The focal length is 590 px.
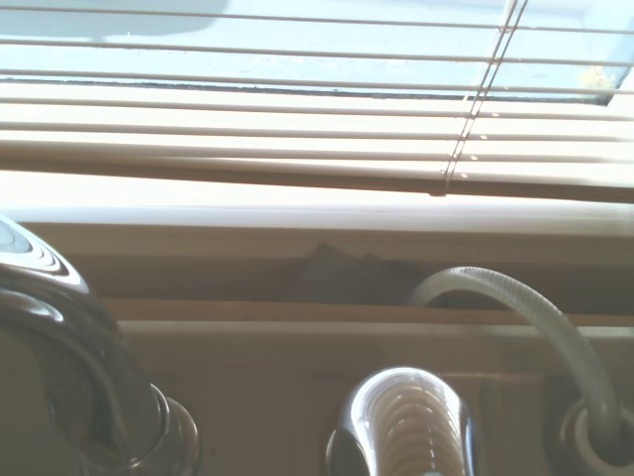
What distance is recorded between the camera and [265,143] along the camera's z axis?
1.644 feet
